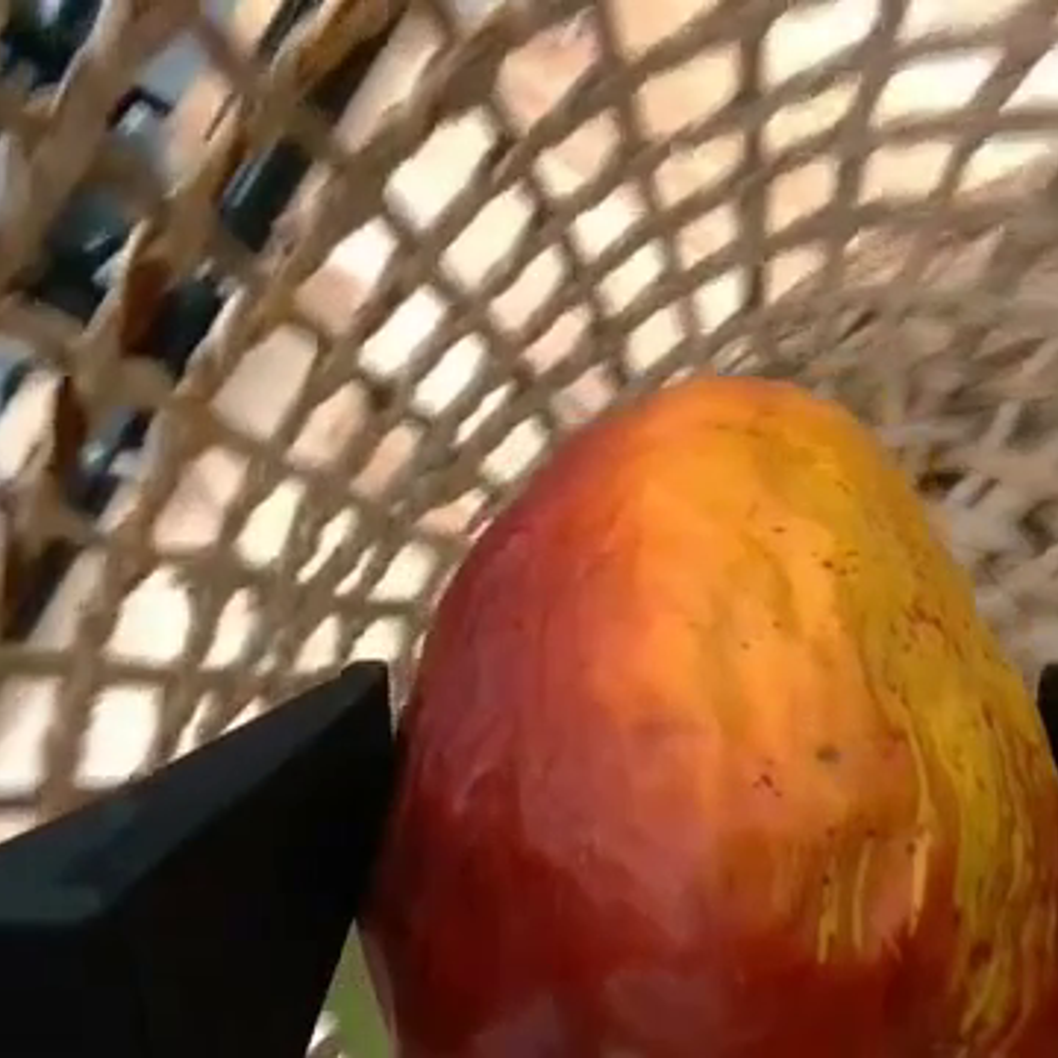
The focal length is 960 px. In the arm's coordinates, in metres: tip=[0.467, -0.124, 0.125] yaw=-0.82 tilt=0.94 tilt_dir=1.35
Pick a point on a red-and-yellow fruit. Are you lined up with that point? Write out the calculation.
Red-and-yellow fruit: pixel (733, 733)
Spot straight below the gripper: (731, 701)
Gap right in the image ≈ 0.017 m
Gap up in the image ≈ -0.009 m
Image right, in the arm's axes = (cos(yaw), sin(yaw)) = (cos(-0.82), sin(-0.82)) = (0.682, -0.731)
Image up, in the arm's axes = (-sin(yaw), cos(yaw)) = (0.731, 0.682)
Move = gap right × image right + gap up × image up = 0.017 × (0.682, -0.731) + (-0.009) × (0.731, 0.682) = (0.005, -0.019) m
Target = tip + move = (0.467, -0.124) + (0.005, -0.019) = (0.472, -0.143) m
Length of the move = √(0.005² + (-0.019)²) = 0.01965 m
Lined up (within 0.02 m)? 0.01965 < 0.02, so yes
